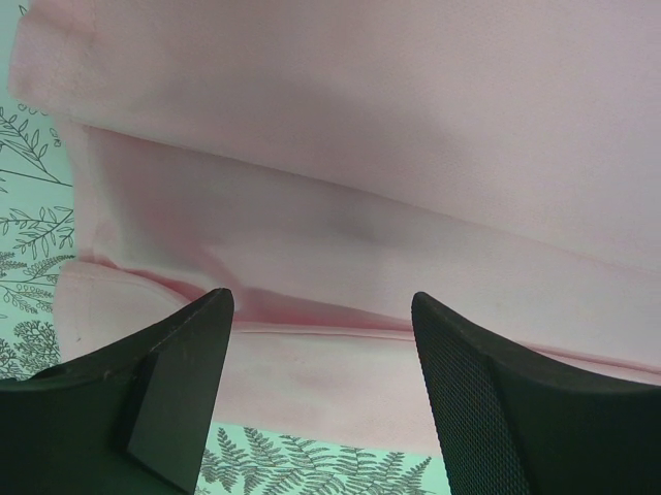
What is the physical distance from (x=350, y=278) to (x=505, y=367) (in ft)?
0.349

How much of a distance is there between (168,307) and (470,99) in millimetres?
155

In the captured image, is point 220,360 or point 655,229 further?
point 655,229

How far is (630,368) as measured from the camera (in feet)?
0.651

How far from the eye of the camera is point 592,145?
0.150m

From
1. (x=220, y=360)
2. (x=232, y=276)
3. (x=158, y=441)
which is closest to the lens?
(x=158, y=441)

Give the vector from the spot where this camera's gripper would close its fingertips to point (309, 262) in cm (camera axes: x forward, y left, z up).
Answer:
(2.9, 0.4, 1.3)

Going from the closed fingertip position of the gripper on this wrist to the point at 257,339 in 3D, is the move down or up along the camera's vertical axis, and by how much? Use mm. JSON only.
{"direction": "down", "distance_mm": 25}

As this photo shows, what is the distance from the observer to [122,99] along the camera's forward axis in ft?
0.486

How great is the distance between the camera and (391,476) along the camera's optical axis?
0.246 m

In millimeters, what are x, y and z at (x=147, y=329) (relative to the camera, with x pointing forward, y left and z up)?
(102, 44, -20)

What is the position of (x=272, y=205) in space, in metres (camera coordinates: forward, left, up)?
(0.167, 0.021, 0.019)

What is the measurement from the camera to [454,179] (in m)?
0.159

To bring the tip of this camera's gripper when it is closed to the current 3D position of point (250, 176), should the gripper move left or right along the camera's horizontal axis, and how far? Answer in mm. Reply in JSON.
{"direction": "left", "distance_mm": 27}

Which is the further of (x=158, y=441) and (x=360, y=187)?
(x=360, y=187)

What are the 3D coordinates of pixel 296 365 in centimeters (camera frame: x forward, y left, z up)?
(20.2, 1.3, -5.7)

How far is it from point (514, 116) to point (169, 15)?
127mm

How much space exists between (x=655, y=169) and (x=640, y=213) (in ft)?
0.060

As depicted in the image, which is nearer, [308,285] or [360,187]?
[360,187]

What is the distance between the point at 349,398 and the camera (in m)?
0.212

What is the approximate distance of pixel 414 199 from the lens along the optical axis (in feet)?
0.536

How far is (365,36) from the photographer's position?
13.7 centimetres

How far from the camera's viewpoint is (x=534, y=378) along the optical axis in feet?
0.228

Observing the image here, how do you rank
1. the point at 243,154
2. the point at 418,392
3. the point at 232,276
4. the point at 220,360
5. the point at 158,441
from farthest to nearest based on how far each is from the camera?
the point at 418,392, the point at 232,276, the point at 243,154, the point at 220,360, the point at 158,441

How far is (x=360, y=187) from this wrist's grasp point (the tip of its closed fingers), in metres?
0.048

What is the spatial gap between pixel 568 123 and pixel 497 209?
0.040 m

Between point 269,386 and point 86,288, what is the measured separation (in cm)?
10.0
